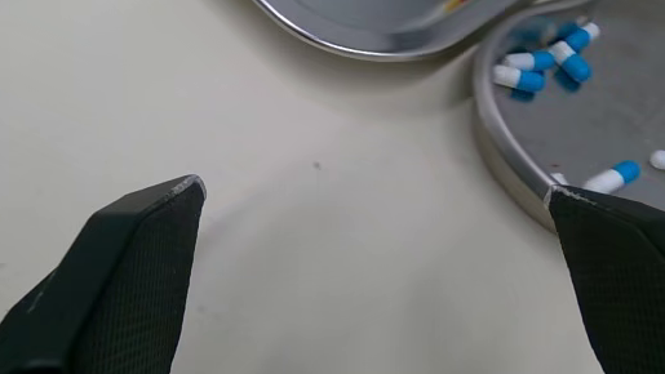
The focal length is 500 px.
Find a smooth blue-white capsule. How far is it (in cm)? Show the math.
Pixel: (573, 63)
Edge pixels: (553, 45), (586, 77)
Size in the image = sqrt((586 - 553)**2 + (77 - 45)**2) = 46 px
Physical size ~ 1.9 cm
Depth = focal length * physical size / size in the image = 500 * 1.9 / 46 = 20.7 cm
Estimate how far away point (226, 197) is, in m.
0.162
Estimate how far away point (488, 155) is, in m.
0.174
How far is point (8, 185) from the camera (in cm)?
15.5
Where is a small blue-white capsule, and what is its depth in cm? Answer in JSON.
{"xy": [533, 62], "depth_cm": 19.8}
